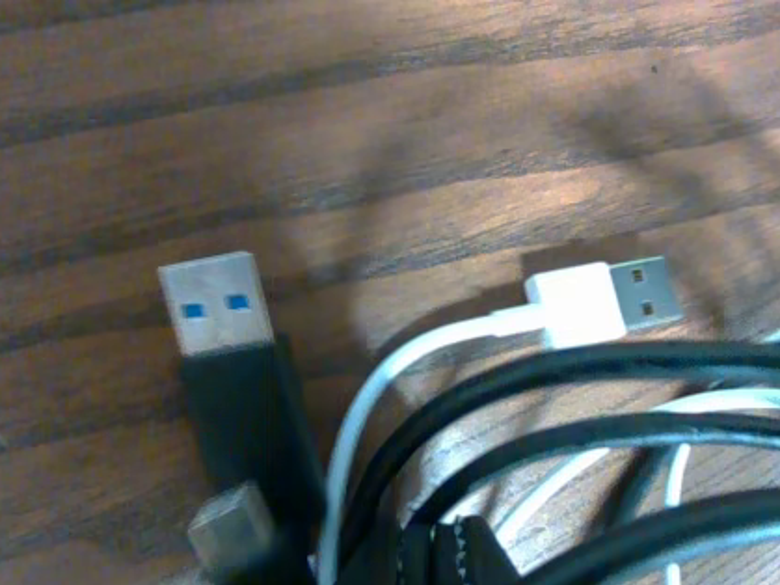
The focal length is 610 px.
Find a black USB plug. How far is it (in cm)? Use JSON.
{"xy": [242, 384], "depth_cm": 8.4}
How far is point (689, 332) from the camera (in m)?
0.12
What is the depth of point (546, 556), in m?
0.12
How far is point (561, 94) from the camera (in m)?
0.10
